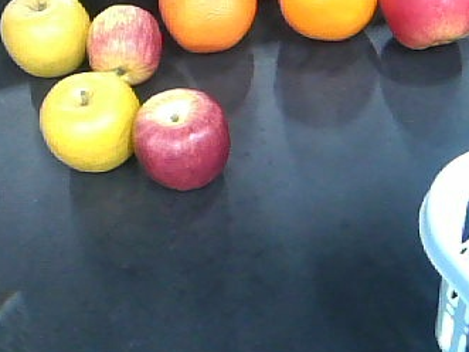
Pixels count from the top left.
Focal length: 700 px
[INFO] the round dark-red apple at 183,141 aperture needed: 2.9 inches
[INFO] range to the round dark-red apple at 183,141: 20.9 inches
